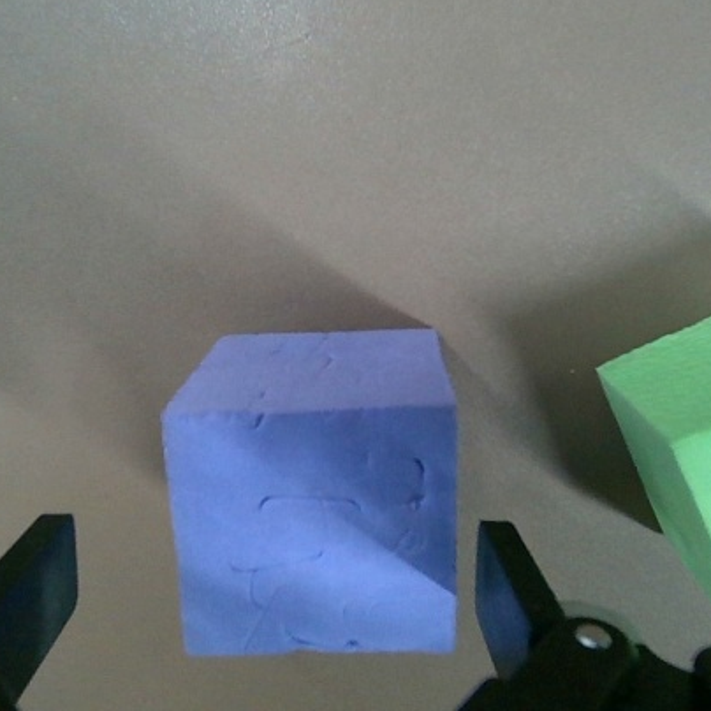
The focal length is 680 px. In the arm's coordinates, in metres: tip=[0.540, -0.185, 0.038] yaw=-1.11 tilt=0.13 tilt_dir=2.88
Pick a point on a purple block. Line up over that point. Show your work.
Purple block: pixel (317, 491)
Where the gripper would land: (277, 554)
Gap right in the picture ≈ 0.012 m
Gap up in the picture ≈ 0.024 m
Picture right, in the arm's axes = (cos(yaw), sin(yaw)) = (cos(-1.11), sin(-1.11)) = (0.445, -0.896)
Picture up, in the arm's axes = (-sin(yaw), cos(yaw)) = (0.896, 0.445)
Move = gap right × picture right + gap up × picture up = 0.012 × (0.445, -0.896) + 0.024 × (0.896, 0.445) = (0.027, 0.000) m
New position = tip + move = (0.540, -0.185) + (0.027, 0.000) = (0.567, -0.185) m
Distance to move = √(0.027² + 0.000²) = 0.027 m
Lined up to begin with (within 0.02 m)? 0.027 ≥ 0.02, so no
